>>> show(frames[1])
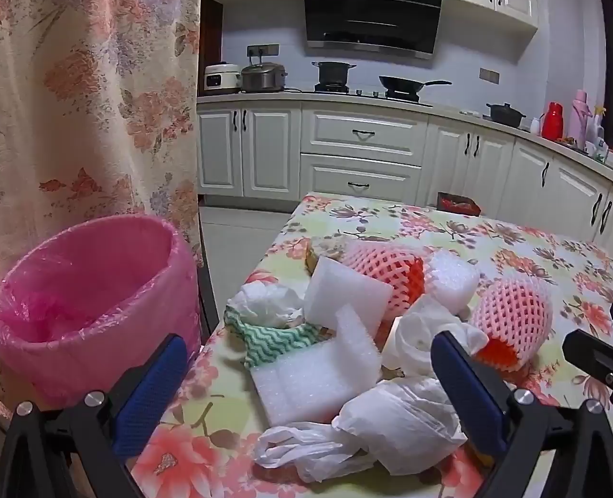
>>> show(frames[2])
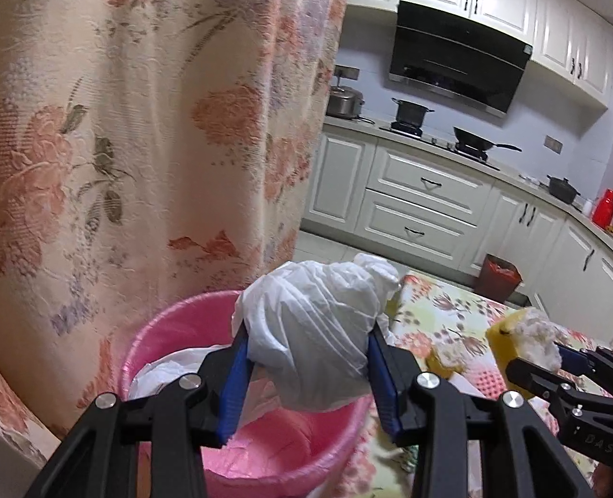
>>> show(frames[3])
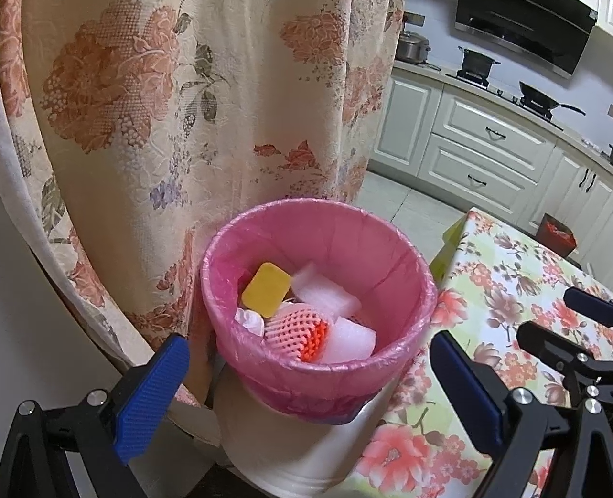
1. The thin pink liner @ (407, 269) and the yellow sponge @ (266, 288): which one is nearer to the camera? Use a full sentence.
Out of the thin pink liner @ (407, 269) and the yellow sponge @ (266, 288), closest to the camera is the thin pink liner.
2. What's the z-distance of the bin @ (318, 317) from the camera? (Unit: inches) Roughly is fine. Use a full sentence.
The distance from the camera to the bin @ (318, 317) is 13 inches.
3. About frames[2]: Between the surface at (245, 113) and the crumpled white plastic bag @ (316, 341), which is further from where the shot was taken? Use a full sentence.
Of the crumpled white plastic bag @ (316, 341) and the surface at (245, 113), the more distant from the viewpoint is the surface at (245, 113).
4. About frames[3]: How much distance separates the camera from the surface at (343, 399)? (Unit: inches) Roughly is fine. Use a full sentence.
Along the camera's viewing axis, the surface at (343, 399) is 10 inches out.
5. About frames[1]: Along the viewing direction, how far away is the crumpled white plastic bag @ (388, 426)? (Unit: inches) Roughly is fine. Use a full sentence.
The camera sees the crumpled white plastic bag @ (388, 426) at a depth of 6 inches.
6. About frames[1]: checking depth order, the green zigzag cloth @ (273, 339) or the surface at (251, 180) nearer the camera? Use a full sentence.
Out of the green zigzag cloth @ (273, 339) and the surface at (251, 180), closest to the camera is the green zigzag cloth @ (273, 339).
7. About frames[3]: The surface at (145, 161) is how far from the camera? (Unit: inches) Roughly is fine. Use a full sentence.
In camera coordinates, the surface at (145, 161) has a depth of 6 inches.
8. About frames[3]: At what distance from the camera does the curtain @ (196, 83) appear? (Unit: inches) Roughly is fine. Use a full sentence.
The curtain @ (196, 83) has a depth from the camera of 8 inches.
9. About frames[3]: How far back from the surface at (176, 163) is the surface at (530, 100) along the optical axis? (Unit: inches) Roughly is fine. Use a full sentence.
Relative to the surface at (176, 163), the surface at (530, 100) is further back by 42 inches.
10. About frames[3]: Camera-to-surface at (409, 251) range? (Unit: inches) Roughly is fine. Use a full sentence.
The surface at (409, 251) sits 13 inches from the camera.
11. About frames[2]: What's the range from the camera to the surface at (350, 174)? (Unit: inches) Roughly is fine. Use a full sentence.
The distance between the camera and the surface at (350, 174) comes out to 69 inches.
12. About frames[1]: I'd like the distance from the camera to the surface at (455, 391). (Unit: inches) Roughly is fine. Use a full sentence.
The z-distance from the camera to the surface at (455, 391) is 3 inches.
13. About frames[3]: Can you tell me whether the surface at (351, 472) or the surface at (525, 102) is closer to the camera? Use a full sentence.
Comparing the surface at (351, 472) and the surface at (525, 102), the smaller distance from the camera belongs to the surface at (351, 472).
